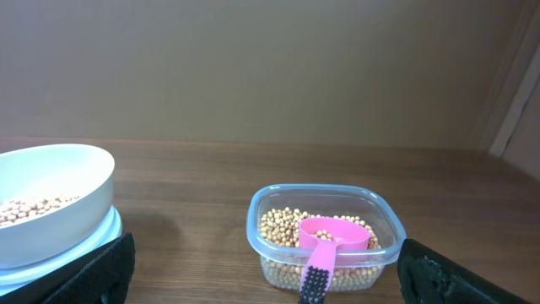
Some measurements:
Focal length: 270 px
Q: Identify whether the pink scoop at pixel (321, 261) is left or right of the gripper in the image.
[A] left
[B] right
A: B
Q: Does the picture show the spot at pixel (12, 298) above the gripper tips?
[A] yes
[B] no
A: B
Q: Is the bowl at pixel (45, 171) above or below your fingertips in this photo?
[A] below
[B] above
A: B
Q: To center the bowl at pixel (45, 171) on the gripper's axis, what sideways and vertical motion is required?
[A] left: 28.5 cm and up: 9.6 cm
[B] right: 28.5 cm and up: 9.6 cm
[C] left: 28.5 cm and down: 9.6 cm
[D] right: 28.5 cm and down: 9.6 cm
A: C
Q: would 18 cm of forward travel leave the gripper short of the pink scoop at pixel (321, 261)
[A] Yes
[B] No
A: B
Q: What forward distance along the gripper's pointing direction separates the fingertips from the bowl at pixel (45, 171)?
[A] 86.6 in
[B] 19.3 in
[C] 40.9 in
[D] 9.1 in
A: D
